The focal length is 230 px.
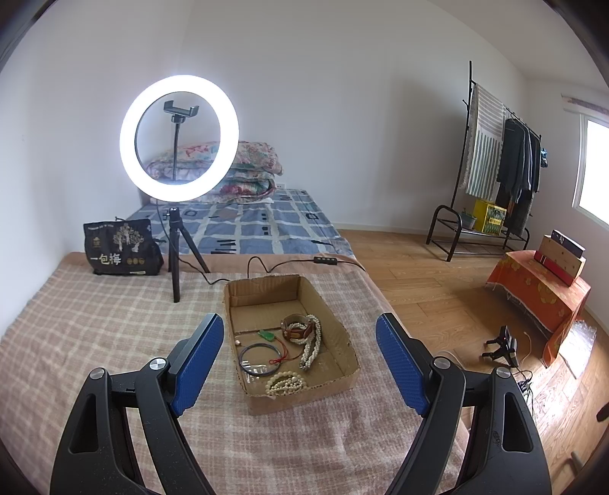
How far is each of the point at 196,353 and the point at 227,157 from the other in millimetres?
392

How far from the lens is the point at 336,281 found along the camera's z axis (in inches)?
23.34

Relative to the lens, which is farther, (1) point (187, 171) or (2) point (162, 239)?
(1) point (187, 171)

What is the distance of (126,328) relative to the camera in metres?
0.352

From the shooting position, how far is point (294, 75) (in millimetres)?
1291

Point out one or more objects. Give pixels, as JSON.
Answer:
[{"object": "glaring ring light", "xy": [179, 139]}]

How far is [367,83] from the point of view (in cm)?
135.8

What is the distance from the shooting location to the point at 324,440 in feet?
0.774

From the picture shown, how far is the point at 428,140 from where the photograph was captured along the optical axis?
1612 millimetres

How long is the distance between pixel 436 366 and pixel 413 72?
2143 millimetres

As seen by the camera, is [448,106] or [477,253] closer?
[448,106]

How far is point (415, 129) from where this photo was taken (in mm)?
1561

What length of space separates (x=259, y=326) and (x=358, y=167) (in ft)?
5.190

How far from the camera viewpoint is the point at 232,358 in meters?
0.351

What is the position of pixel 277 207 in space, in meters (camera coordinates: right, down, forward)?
(-0.117, -0.239, 1.208)

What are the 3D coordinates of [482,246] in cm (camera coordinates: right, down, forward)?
(195.7, -7.0, 194.4)

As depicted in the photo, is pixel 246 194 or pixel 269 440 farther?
pixel 246 194

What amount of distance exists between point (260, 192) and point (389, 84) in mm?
1345
